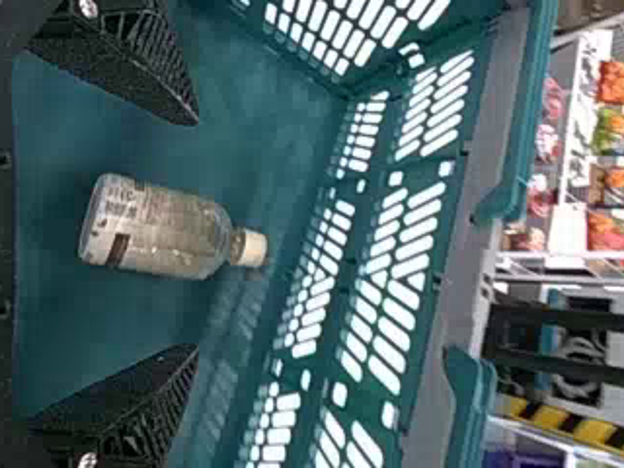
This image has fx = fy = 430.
real length of the beige-capped bottle:
0.139m
camera-to-beige-capped bottle distance:
0.293m
true width of the beige-capped bottle:
0.061m
range the beige-capped bottle located at (158,229) to the basket located at (57,322):
0.107m
